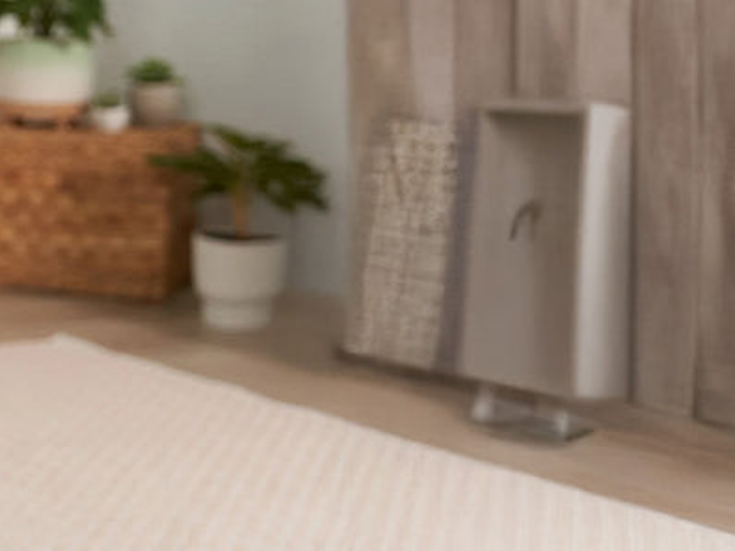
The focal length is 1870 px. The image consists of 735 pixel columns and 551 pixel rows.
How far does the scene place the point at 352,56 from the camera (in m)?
2.94

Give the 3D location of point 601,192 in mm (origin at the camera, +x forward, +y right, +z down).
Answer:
(2549, 300, -109)

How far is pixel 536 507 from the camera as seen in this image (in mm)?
2135

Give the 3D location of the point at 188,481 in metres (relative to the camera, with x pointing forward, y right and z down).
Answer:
(2.18, -0.21, 0.24)

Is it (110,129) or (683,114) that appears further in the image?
(110,129)

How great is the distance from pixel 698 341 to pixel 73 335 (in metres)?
1.14

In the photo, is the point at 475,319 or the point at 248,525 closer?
the point at 248,525

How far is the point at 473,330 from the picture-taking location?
8.86 feet

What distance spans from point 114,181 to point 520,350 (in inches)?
48.3

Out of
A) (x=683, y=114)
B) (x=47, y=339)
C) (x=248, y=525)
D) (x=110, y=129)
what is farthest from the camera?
(x=110, y=129)

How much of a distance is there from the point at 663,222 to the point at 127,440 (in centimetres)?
76

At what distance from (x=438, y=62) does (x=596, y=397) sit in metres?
0.57

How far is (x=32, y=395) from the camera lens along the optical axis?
2.62 meters

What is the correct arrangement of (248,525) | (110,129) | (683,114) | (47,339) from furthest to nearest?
(110,129)
(47,339)
(683,114)
(248,525)

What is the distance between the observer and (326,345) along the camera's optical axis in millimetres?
3222

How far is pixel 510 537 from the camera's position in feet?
6.58

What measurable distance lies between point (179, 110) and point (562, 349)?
1.57m

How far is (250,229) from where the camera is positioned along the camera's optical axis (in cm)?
390

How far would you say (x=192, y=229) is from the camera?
3.77 meters

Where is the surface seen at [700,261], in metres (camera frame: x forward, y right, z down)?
(2.53, 0.42, -0.02)

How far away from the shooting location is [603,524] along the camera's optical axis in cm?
207

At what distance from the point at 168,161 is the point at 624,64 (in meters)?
1.11

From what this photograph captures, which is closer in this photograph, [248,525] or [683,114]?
[248,525]
